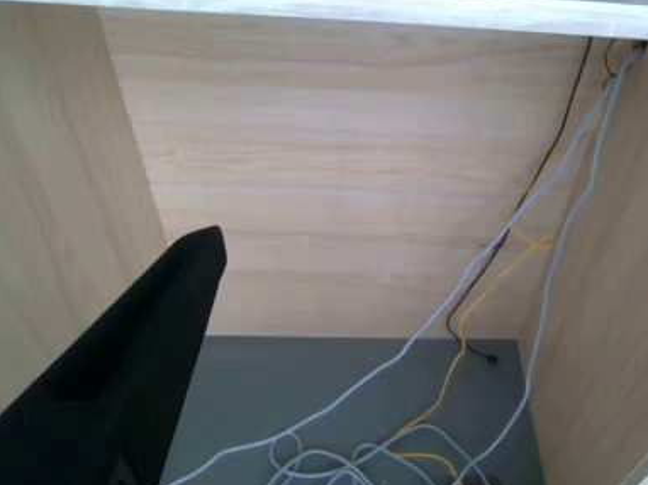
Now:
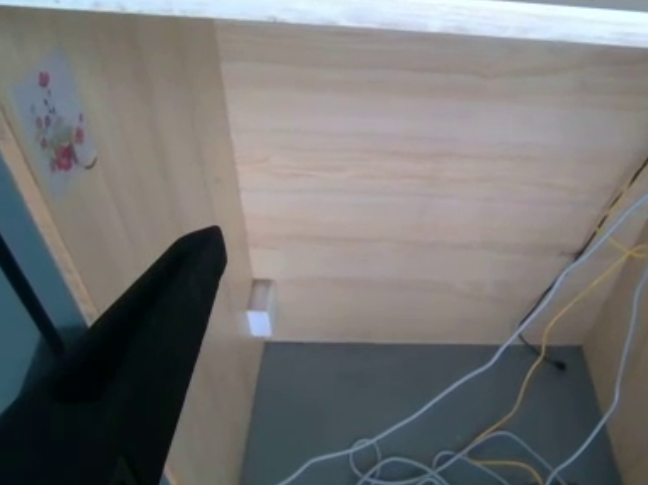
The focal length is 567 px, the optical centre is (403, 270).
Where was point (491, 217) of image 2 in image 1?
[404, 209]
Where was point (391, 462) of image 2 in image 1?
[310, 454]
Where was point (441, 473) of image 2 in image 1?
[360, 466]
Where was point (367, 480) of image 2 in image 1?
[284, 473]
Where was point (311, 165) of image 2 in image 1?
[216, 156]
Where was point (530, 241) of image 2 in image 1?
[447, 234]
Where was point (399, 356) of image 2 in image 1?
[330, 350]
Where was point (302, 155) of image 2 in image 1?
[206, 146]
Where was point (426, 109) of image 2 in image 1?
[322, 100]
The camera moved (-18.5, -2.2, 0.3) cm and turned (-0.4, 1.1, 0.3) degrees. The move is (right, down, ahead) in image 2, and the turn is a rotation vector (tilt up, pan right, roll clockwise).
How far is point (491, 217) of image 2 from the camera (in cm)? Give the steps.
Match in image 1: (404, 209)
Lens distortion: small
Without the rotation = (404, 209) rotated by (0.4, -1.1, -0.3) degrees = (393, 205)
Shift in x = 393 - 491 = -98 px
Pixels from centre = 393 - 403 = -10 px
Depth = (focal length * move right - pixels from centre * move ahead) / shift = (567 * (-18.5) - (-10) * 0.3) / (-98) = (-10489.5 - (-3)) / (-98) = -10486.5 / (-98) = 107.0 cm
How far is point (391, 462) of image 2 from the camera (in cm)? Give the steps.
Match in image 1: (310, 454)
Lens distortion: small
Without the rotation = (310, 454) rotated by (0.4, -1.1, -0.3) degrees = (300, 451)
Shift in x = 300 - 391 = -91 px
Pixels from centre = 300 - 403 = -103 px
Depth = (focal length * move right - pixels from centre * move ahead) / shift = (567 * (-18.5) - (-103) * 0.3) / (-91) = (-10489.5 - (-30.9)) / (-91) = -10458.6 / (-91) = 114.9 cm
